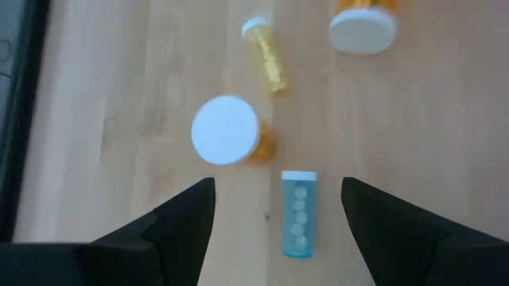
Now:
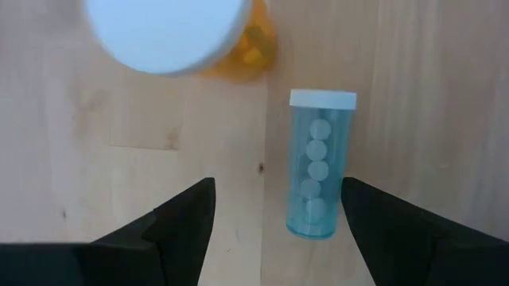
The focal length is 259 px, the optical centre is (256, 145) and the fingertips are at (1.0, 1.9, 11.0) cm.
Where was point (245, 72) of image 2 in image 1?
[257, 160]
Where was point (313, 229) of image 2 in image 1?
[300, 252]
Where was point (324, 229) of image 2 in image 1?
[306, 253]
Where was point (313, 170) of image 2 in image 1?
[298, 218]
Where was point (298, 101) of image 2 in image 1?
[286, 176]
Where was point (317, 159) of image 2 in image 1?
[300, 210]
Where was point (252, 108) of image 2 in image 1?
[261, 181]
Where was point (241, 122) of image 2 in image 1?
[255, 189]
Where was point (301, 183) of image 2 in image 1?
[291, 226]
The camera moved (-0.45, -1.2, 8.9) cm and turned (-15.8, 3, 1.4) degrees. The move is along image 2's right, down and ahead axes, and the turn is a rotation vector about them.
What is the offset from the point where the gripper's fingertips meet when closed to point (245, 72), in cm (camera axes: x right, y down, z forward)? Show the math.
In image 1: (257, 160)
Lens distortion: small
Corrected for the turn = (257, 160) rotated by (15.8, -3, -1.4) degrees = (243, 88)
Parallax in y = 88 - 72 = 16 px
Pixels from centre = 88 - 145 = -57 px
Depth = (focal length * move down - pixels from centre * move ahead) / parallax = (259 * (-1.2) - (-57) * 8.9) / 16 = (-310.8 - (-507.3)) / 16 = 196.5 / 16 = 12.3 cm
Right of the camera = (x - centre x) * depth / focal length = (245 - 256) * 12.3 / 259 = -0.5 cm
Down from the camera = (y - centre y) * depth / focal length = (72 - 145) * 12.3 / 259 = -3.5 cm
From the fingertips = (right, down, depth) - fingertips = (-0.5, -3.5, 12.3) - (1.0, 1.9, 11.0) = (-1.5, -5.4, 1.3) cm
If I closed now, would that point be between the fingertips? no
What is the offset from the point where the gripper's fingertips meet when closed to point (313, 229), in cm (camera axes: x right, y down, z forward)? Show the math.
In image 1: (300, 252)
Lens distortion: small
Corrected for the turn = (300, 252) rotated by (15.8, -3, -1.4) degrees = (285, 174)
Parallax in y = 174 - 229 = -55 px
Pixels from centre = 174 - 145 = 29 px
Depth = (focal length * move down - pixels from centre * move ahead) / parallax = (259 * (-1.2) - 29 * 8.9) / (-55) = (-310.8 - 258.1) / (-55) = -568.9 / (-55) = 10.3 cm
Right of the camera = (x - centre x) * depth / focal length = (313 - 256) * 10.3 / 259 = 2.3 cm
Down from the camera = (y - centre y) * depth / focal length = (229 - 145) * 10.3 / 259 = 3.3 cm
From the fingertips = (right, down, depth) - fingertips = (2.3, 3.3, 10.3) - (1.0, 1.9, 11.0) = (1.3, 1.4, -0.7) cm
If I closed now, would that point be between the fingertips? maybe
